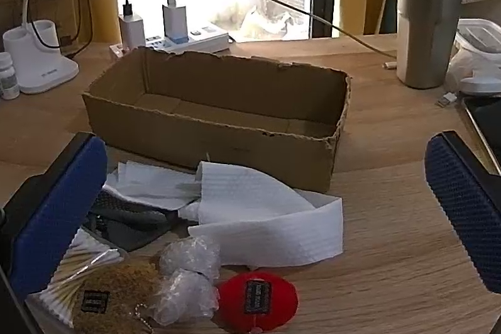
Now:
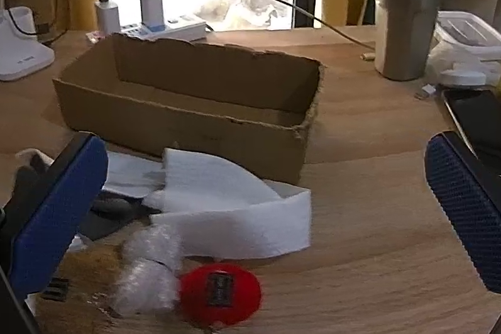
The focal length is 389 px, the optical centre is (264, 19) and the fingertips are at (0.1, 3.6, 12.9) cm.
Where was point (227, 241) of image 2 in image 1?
[263, 250]
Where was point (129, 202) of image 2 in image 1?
[164, 215]
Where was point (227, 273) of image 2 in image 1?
[264, 281]
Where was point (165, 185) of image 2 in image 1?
[200, 197]
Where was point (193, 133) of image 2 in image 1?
[223, 144]
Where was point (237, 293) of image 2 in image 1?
[274, 300]
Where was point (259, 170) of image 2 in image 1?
[290, 180]
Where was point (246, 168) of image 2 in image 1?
[277, 179]
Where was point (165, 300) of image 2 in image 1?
[204, 309]
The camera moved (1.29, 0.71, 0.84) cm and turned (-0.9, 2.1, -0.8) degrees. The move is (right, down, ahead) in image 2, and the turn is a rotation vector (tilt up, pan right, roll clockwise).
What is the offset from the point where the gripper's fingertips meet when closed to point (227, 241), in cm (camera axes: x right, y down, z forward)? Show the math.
Same point in image 1: (263, 250)
Lens distortion: too large to triangulate
Depth ≈ 22.2 cm
Right of the camera ≈ -2.4 cm
Down from the camera ≈ 14.4 cm
From the fingertips = (right, down, depth) - fingertips = (-2.4, 14.4, 22.2) - (0.1, 3.6, 12.9) = (-2.5, 10.8, 9.3) cm
Between the fingers? no
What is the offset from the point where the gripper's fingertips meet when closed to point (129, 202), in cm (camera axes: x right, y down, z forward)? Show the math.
Same point in image 1: (164, 215)
Lens distortion: too large to triangulate
Depth ≈ 26.2 cm
Right of the camera ≈ -10.4 cm
Down from the camera ≈ 14.1 cm
From the fingertips = (right, down, depth) - fingertips = (-10.4, 14.1, 26.2) - (0.1, 3.6, 12.9) = (-10.5, 10.5, 13.3) cm
Between the fingers? no
